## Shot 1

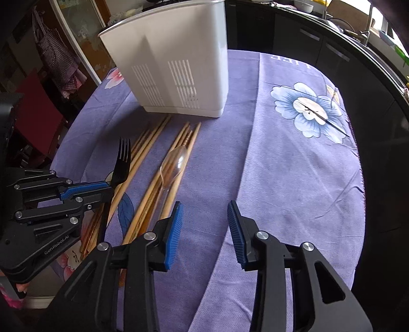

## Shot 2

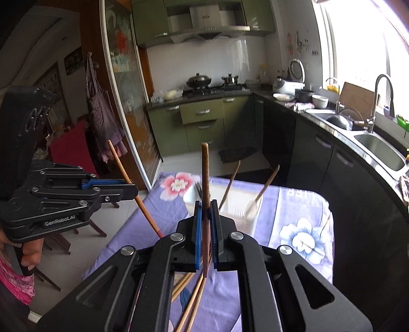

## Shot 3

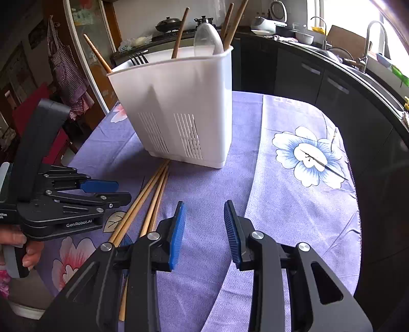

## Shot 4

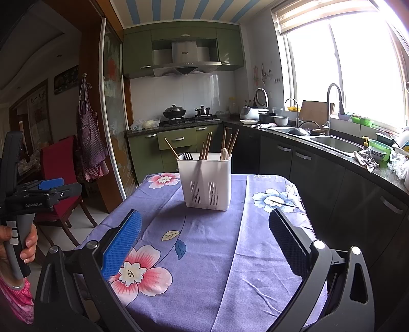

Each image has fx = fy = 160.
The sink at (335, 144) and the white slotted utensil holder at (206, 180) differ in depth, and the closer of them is the white slotted utensil holder.
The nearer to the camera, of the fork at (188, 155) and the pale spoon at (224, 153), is the pale spoon.
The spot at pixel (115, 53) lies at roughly 137.5 cm from the camera.
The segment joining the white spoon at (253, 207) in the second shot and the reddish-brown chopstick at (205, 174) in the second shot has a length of 18.2 cm.
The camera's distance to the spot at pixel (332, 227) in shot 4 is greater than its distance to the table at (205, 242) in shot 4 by 25.2 cm.
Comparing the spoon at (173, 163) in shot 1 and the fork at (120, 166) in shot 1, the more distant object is the spoon.
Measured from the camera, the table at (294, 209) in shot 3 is 17.9 cm away.
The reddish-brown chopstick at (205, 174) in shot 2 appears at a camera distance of 11.4 cm.
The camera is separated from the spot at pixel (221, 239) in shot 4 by 35.3 cm.
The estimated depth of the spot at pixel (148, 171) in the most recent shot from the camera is 210.7 cm.
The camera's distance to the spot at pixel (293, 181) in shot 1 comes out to 16.8 cm.
